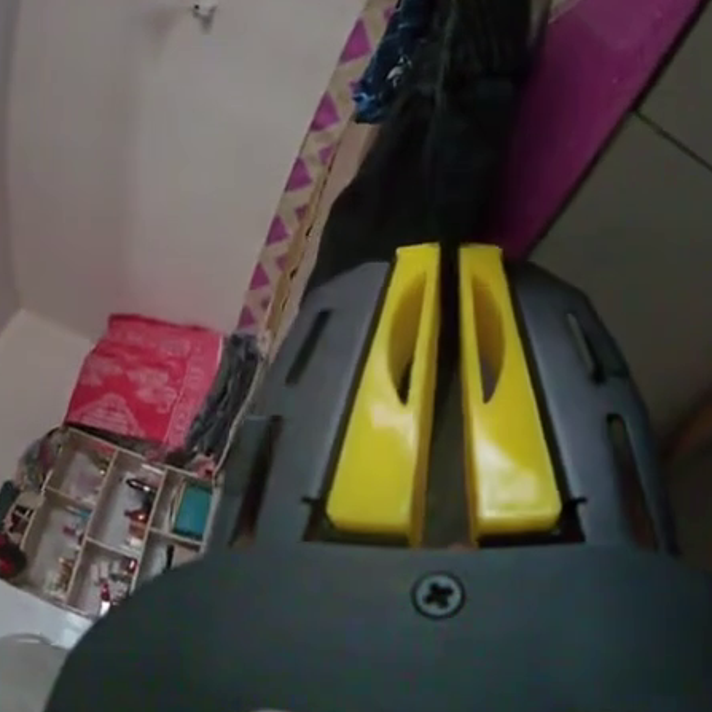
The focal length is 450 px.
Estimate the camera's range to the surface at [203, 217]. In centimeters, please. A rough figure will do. 253 centimeters
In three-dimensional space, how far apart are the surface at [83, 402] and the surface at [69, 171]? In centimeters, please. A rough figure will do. 142 centimeters
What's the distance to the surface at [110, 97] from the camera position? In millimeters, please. 1976 millimeters
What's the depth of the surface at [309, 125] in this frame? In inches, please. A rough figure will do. 82 inches
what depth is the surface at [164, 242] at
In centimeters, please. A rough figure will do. 268 centimeters
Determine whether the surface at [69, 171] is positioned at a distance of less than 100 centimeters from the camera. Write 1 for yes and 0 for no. 0
